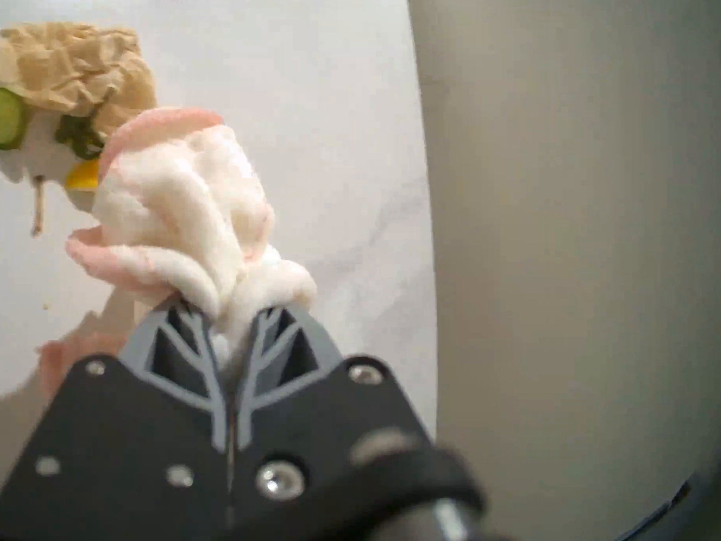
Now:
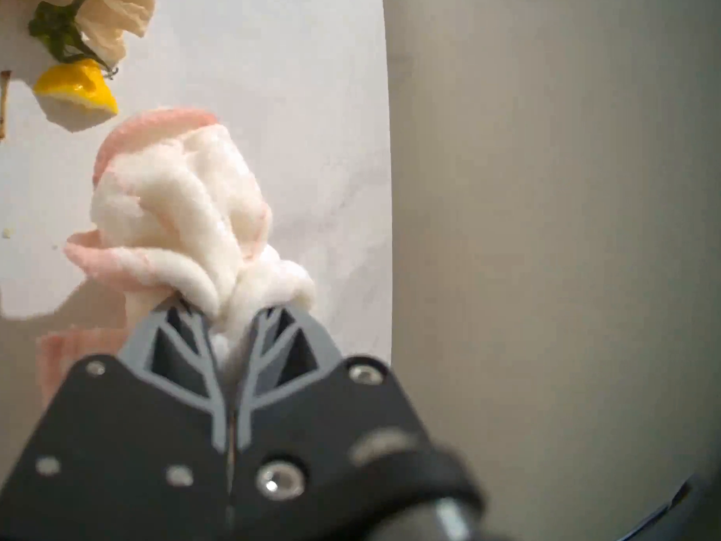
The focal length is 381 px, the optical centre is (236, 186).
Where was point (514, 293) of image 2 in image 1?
[565, 315]
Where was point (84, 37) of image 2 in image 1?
[103, 135]
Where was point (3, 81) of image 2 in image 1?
[37, 184]
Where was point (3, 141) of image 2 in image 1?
[40, 232]
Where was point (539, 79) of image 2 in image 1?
[577, 90]
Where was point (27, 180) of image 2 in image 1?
[61, 261]
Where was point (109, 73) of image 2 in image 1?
hidden
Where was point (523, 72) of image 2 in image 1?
[561, 84]
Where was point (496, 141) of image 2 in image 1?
[539, 158]
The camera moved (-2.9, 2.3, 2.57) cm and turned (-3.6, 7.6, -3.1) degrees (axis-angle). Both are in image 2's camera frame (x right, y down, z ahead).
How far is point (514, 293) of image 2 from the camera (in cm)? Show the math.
Match in image 1: (565, 315)
Lens distortion: too large to triangulate
Depth ≈ 70.1 cm
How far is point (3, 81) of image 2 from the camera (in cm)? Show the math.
Match in image 1: (37, 184)
Lens distortion: too large to triangulate
Depth ≈ 14.2 cm
